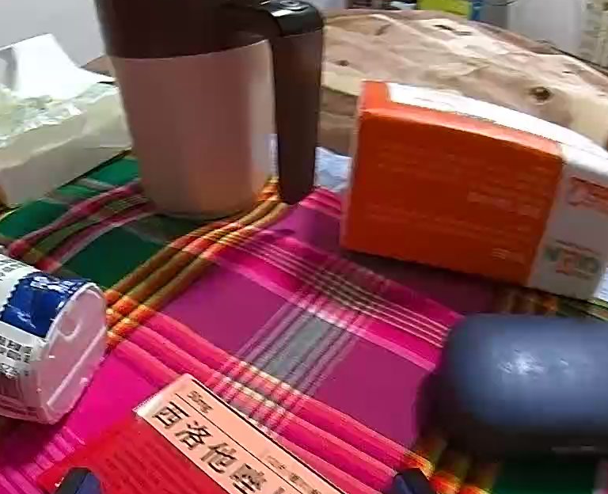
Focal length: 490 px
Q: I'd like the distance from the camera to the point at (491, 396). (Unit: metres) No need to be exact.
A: 0.15m.
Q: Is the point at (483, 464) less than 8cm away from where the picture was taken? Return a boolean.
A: False
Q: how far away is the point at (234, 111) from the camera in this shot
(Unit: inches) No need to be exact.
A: 9in.
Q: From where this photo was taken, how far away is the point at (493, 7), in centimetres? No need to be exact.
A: 203cm.
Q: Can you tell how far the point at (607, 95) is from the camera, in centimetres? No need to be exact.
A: 102cm.
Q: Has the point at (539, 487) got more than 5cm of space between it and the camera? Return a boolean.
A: True
